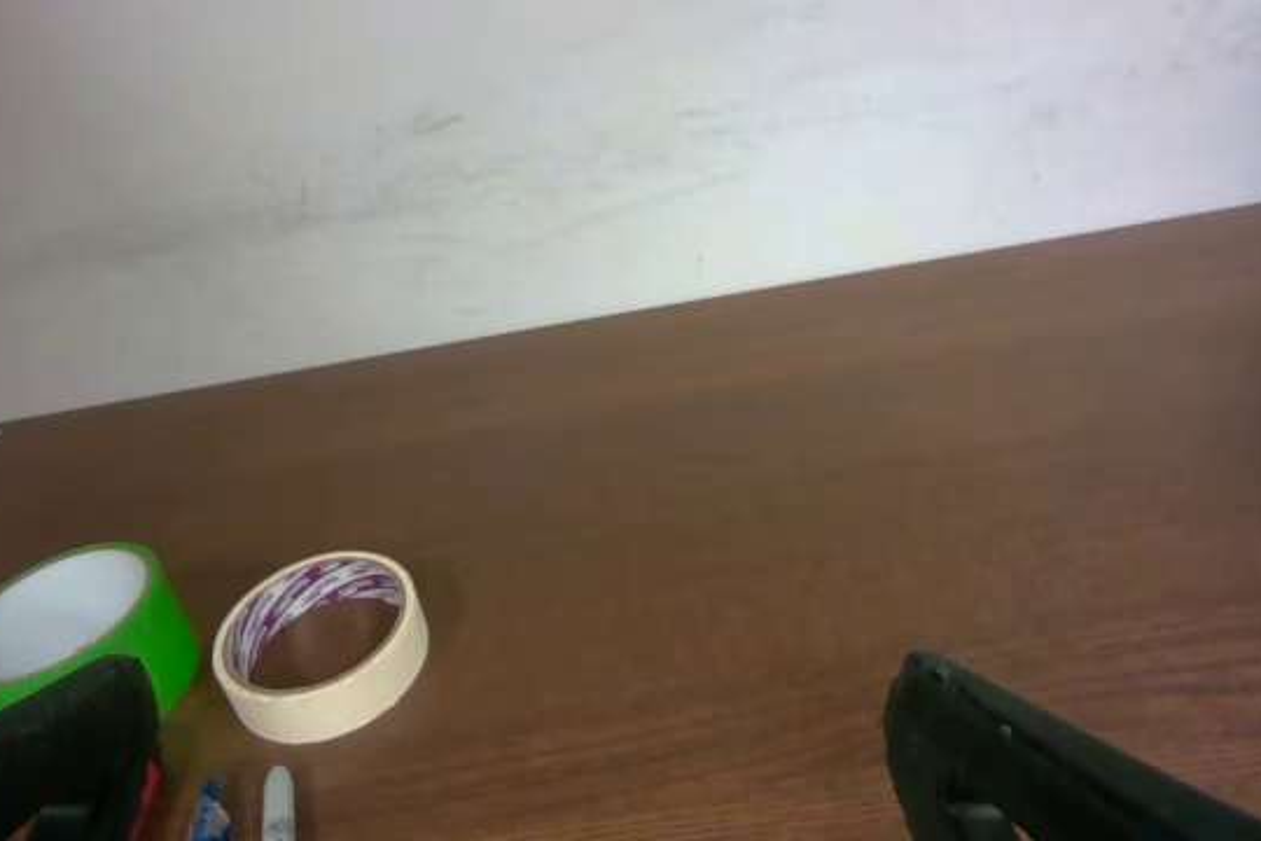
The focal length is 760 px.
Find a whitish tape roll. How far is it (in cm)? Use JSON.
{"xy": [295, 716], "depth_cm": 29.8}
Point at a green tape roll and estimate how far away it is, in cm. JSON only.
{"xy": [87, 608], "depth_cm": 36.0}
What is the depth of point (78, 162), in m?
0.547
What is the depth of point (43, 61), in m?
0.514
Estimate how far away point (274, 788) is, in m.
0.280
